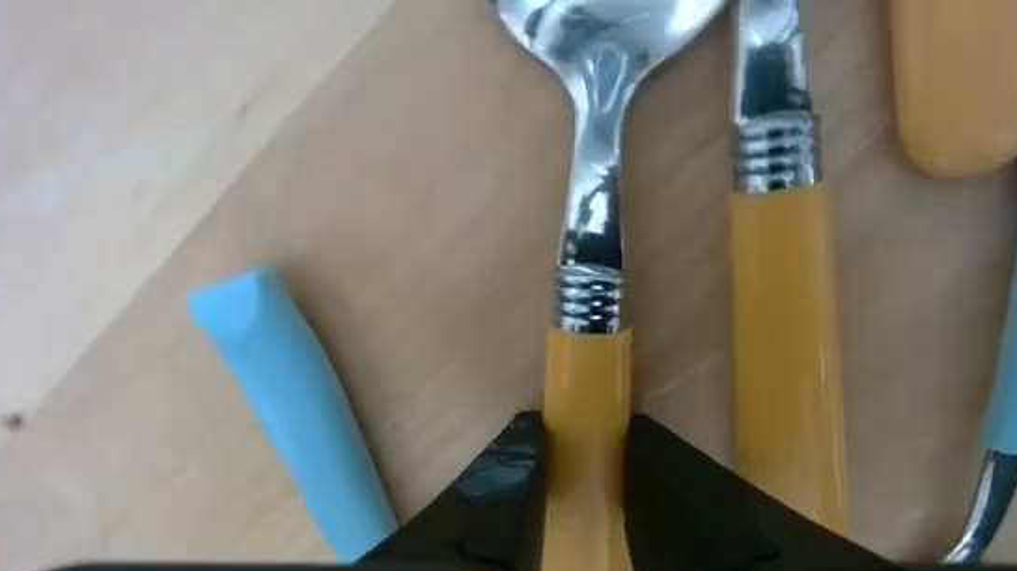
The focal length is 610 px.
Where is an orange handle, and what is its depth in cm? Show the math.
Pixel: (782, 258)
Edge pixels: (734, 363), (839, 358)
Size in the image = √((839 − 734)² + (363 − 358)²) = 105 px
Actual size ≈ 1.4 cm
Depth = focal length × actual size / size in the image = 610 × 1.4 / 105 = 8.1 cm
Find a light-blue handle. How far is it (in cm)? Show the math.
Pixel: (247, 316)
Edge pixels: (267, 430), (341, 386)
Size in the image = √((341 − 267)² + (430 − 386)²) = 86 px
Actual size ≈ 1.4 cm
Depth = focal length × actual size / size in the image = 610 × 1.4 / 86 = 9.9 cm
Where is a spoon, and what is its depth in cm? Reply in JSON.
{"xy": [599, 40], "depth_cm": 8.3}
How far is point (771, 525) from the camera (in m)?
0.07
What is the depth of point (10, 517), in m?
0.12
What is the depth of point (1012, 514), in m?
0.09
